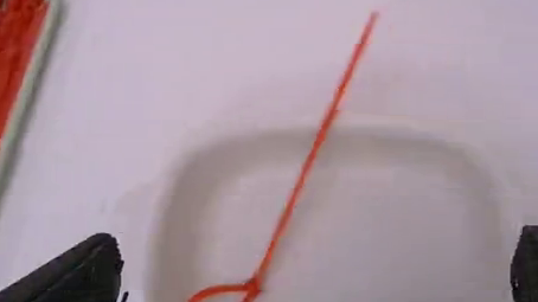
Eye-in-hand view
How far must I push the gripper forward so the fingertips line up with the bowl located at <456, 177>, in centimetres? 14.2
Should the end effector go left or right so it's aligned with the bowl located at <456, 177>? right
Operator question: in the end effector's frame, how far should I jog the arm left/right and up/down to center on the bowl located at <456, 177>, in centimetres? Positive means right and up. 7.7, -8.6
